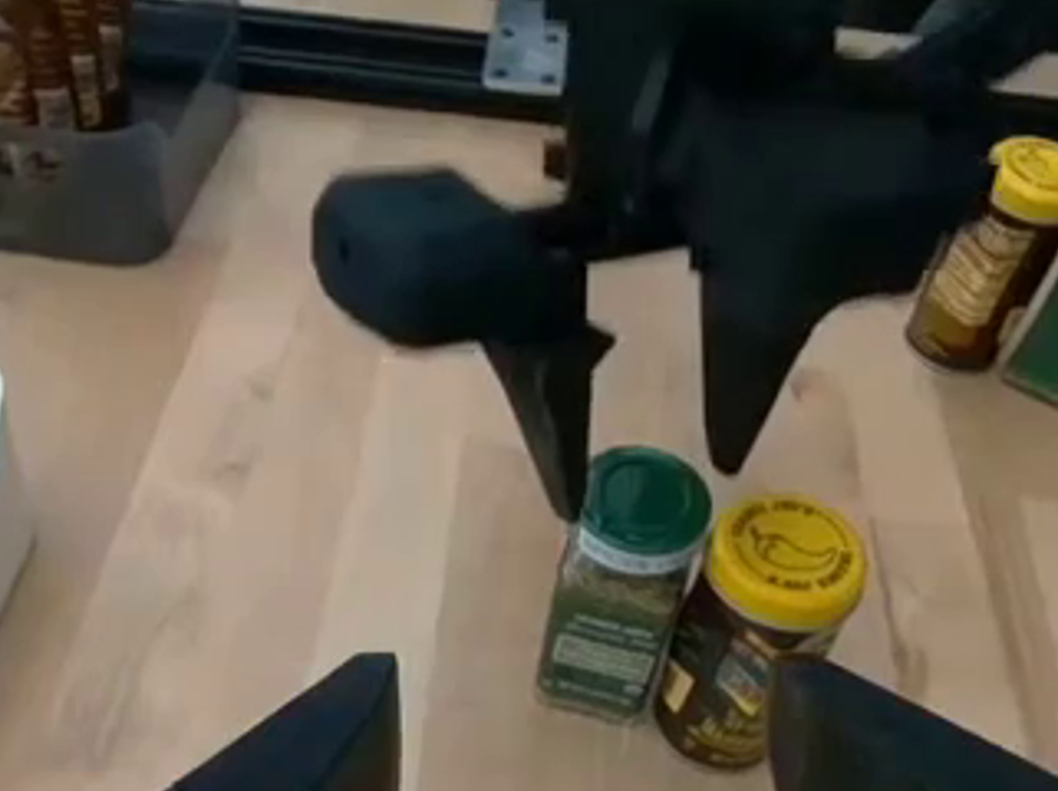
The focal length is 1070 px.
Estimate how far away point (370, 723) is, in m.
0.09
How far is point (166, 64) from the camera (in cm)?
64.6
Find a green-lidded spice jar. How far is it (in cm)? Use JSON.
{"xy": [641, 532], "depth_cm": 33.5}
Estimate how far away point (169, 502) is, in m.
0.47
